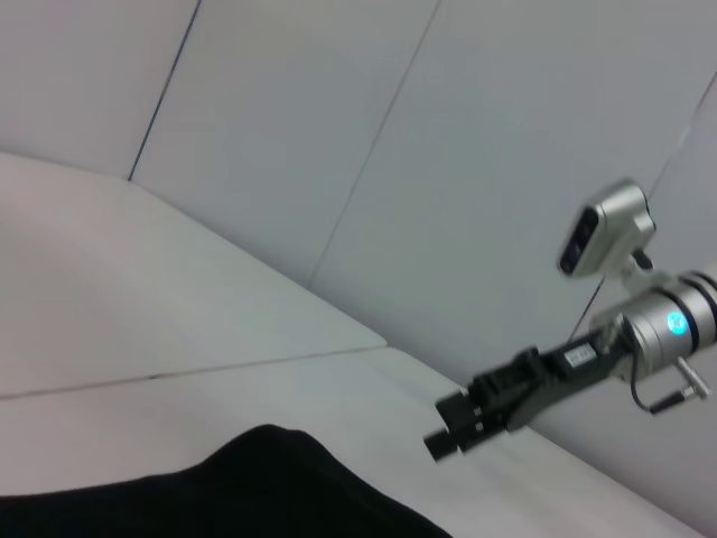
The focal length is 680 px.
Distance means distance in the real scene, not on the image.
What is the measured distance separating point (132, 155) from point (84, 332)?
1.993 feet

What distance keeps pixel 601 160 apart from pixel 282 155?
1.465 feet

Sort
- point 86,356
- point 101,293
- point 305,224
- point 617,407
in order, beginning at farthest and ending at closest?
1. point 305,224
2. point 617,407
3. point 101,293
4. point 86,356

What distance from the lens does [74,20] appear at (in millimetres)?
933

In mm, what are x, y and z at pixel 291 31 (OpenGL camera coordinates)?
(-86, 354, -1006)

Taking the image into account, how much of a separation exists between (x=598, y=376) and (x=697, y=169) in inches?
16.69

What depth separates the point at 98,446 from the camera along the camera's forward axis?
42.1 cm

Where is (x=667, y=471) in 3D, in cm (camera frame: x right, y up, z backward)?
(37.6, -23.7, -82.1)

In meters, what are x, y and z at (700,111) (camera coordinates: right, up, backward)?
(0.409, 0.189, -0.805)

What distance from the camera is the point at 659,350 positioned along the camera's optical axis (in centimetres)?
49.9

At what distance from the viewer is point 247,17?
103.3cm

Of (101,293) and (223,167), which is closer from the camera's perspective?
(101,293)

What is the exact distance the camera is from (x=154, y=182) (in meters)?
1.109

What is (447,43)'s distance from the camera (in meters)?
0.920

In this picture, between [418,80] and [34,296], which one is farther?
[418,80]

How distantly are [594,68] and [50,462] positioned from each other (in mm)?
749

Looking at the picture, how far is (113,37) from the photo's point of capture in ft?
3.225

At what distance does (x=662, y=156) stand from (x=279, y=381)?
532 millimetres

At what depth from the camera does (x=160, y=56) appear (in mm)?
1049

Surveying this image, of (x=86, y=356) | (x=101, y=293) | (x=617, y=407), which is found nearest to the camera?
(x=86, y=356)

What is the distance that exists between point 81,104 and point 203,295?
0.417 meters

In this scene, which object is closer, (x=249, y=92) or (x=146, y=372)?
(x=146, y=372)

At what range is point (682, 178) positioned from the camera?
814 mm
